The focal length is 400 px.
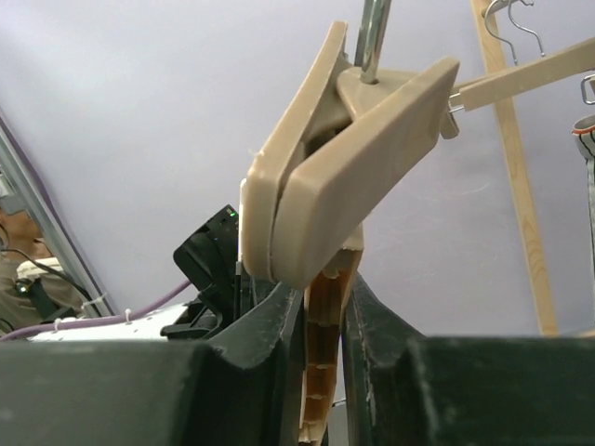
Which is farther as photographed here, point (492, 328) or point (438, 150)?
point (492, 328)

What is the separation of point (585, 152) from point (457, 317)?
53.5 centimetres

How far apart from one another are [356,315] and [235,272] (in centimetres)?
26.2

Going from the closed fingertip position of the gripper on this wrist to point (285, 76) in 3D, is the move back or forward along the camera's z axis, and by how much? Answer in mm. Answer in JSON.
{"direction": "forward", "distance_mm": 490}

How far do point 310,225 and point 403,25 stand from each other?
24.82 inches

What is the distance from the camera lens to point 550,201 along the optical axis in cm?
66.4

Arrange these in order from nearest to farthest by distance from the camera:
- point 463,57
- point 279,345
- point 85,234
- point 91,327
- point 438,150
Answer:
1. point 279,345
2. point 91,327
3. point 463,57
4. point 438,150
5. point 85,234

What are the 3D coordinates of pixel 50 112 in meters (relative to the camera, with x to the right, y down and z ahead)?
(-0.399, -0.179, 0.684)

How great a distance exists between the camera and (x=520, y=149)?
544mm

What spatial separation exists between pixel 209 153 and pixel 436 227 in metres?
0.41

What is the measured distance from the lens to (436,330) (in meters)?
0.76

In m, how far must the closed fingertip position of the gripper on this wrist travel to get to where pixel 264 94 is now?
0.55

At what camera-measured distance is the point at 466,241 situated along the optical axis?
27.60 inches

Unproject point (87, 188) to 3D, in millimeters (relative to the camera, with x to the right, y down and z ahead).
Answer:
(-358, -60, 719)

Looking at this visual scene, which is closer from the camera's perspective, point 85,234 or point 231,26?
point 231,26

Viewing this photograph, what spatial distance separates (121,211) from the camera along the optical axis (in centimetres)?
72.7

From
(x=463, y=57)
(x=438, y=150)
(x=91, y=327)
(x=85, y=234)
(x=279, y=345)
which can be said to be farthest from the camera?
(x=85, y=234)

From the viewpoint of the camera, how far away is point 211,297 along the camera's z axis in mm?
362

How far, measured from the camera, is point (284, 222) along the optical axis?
0.228 feet

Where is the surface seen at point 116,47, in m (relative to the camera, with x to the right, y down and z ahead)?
(-0.279, -0.272, 0.647)

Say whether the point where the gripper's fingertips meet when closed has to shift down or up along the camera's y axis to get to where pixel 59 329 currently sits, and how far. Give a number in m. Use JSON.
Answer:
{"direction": "down", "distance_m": 0.097}

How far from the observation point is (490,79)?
0.45m

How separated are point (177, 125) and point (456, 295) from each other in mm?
579

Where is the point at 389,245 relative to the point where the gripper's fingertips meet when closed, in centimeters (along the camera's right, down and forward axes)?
(15.6, 2.1, 56.6)

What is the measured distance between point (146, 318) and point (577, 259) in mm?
719

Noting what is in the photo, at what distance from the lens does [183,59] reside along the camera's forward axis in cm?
64.4
